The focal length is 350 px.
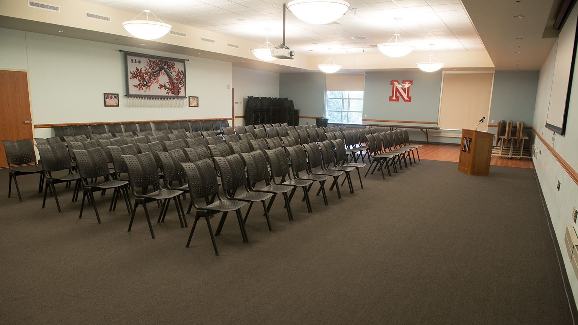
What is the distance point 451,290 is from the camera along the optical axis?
3.17m

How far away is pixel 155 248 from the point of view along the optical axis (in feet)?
13.0

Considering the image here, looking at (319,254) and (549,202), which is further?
(549,202)

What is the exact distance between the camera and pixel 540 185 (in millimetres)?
7188

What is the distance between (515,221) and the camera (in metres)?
5.23

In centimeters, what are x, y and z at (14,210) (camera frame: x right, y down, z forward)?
(-414, 72, 521)

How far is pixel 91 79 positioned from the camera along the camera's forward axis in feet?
32.1

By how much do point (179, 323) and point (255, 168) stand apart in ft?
8.60

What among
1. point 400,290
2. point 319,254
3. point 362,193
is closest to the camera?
point 400,290

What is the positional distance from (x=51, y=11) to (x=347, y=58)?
10949mm

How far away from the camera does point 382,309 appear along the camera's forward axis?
285 centimetres

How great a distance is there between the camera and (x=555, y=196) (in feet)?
15.7

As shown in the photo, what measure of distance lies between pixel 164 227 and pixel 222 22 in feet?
22.2

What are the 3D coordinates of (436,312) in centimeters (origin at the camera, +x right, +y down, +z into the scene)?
(121, 122, 282)

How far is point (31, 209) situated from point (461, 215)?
6.64 metres

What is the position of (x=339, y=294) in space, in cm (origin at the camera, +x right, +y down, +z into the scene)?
(44, 117, 305)

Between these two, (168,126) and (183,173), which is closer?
(183,173)

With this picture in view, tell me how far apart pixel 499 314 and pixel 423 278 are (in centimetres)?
70

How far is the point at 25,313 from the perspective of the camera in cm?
272

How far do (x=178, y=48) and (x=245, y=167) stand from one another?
657 centimetres

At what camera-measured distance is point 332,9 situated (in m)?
5.03

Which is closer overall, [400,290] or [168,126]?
[400,290]

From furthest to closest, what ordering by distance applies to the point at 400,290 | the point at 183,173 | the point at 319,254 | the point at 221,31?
the point at 221,31 > the point at 183,173 > the point at 319,254 > the point at 400,290
